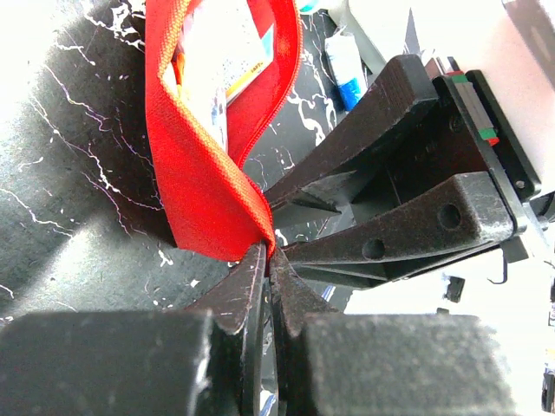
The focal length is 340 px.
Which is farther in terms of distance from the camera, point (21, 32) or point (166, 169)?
point (21, 32)

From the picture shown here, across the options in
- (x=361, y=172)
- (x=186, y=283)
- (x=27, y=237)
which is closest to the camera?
(x=361, y=172)

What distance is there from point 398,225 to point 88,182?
176 mm

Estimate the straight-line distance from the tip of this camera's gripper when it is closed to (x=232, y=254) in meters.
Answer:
0.019

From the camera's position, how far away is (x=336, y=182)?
160mm

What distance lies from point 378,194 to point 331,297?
10.92 inches

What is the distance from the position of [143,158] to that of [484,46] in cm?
19.6

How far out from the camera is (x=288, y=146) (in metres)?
0.343

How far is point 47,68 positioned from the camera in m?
0.183

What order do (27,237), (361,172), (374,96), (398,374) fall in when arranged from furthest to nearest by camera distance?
1. (27,237)
2. (361,172)
3. (374,96)
4. (398,374)

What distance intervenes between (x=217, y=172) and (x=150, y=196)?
0.124 meters

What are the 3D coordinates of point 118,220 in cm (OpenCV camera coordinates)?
(-9.8, 0.7, 21.7)

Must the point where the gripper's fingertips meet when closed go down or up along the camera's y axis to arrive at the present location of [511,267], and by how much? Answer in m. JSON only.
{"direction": "down", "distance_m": 0.117}

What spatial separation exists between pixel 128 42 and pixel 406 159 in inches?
7.32

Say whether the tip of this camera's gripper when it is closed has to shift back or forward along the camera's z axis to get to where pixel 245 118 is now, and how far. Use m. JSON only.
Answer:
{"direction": "forward", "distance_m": 0.038}

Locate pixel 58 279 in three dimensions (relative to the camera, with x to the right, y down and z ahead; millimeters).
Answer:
(-122, 40, 193)

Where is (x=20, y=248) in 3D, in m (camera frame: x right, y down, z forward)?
(-0.133, 0.020, 0.178)

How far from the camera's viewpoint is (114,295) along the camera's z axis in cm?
21.8

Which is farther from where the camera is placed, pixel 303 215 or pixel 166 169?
pixel 303 215

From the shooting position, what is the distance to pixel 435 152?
128 mm

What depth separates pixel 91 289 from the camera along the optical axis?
0.207m

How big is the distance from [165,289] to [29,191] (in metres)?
0.108

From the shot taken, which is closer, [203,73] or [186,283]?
[203,73]

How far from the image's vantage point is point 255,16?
0.582ft

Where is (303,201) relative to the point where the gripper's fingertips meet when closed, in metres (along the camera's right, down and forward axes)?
(0.018, -0.023, 0.020)

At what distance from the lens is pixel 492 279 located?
72.5cm

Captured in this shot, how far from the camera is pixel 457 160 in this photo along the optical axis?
0.386 feet
